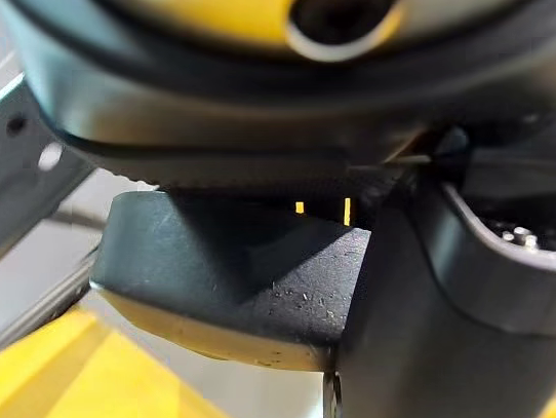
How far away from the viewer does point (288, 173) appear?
0.209 feet

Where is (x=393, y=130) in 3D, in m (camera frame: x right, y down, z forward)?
(0.020, -0.013, 0.055)

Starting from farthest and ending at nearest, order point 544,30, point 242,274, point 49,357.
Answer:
point 49,357, point 242,274, point 544,30

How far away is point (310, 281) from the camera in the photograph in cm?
8.7

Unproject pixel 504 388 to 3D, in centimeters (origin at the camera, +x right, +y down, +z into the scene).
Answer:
(4.3, 3.4, 5.5)

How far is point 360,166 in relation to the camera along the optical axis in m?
0.061

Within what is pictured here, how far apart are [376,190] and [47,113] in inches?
2.84

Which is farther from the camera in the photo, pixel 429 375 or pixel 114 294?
pixel 114 294

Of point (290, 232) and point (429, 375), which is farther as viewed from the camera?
point (290, 232)

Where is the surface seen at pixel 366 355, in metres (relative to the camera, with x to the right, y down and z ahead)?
(0.021, 0.036, 0.072)

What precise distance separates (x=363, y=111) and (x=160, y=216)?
7.0cm

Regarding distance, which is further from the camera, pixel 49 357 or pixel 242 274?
pixel 49 357

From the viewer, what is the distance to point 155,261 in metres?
0.093

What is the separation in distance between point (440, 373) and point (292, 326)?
39mm

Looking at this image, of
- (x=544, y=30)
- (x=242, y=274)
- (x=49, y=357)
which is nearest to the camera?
(x=544, y=30)

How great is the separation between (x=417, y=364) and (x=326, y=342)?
2.8 cm

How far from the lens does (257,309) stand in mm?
86

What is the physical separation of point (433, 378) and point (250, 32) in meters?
0.070

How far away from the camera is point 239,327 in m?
0.086

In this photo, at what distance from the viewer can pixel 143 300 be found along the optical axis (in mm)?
90

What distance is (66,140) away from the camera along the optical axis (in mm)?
66

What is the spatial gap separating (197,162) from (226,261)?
0.036 m

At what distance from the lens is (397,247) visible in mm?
64
